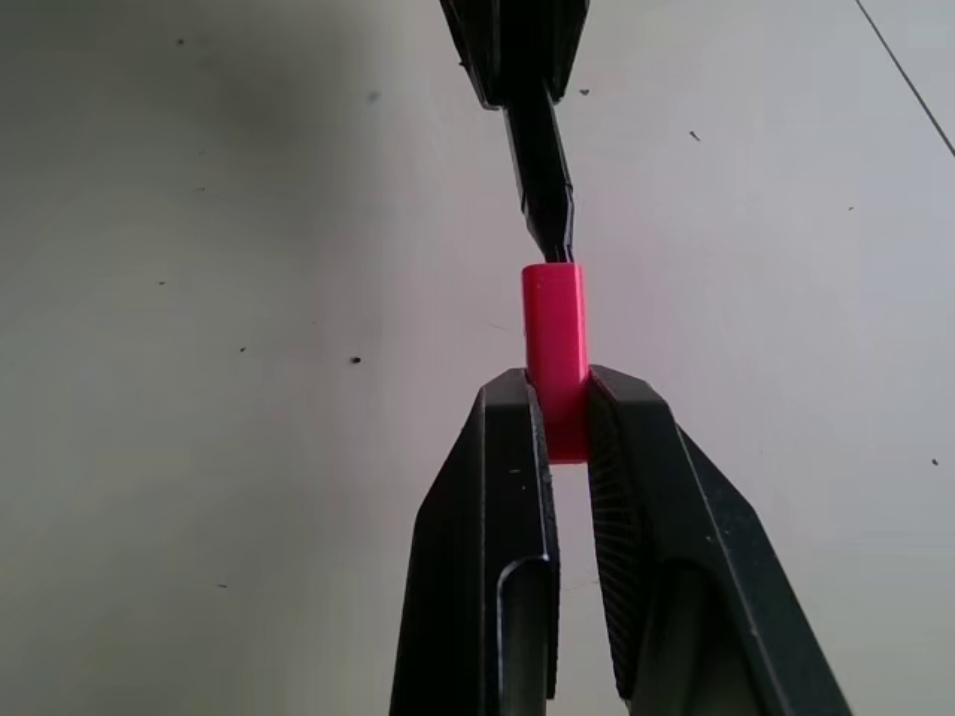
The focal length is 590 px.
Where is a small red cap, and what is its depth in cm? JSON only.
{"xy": [552, 343], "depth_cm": 9.5}
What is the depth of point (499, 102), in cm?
11.7
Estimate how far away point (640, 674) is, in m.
0.07
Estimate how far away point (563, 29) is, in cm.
10.9
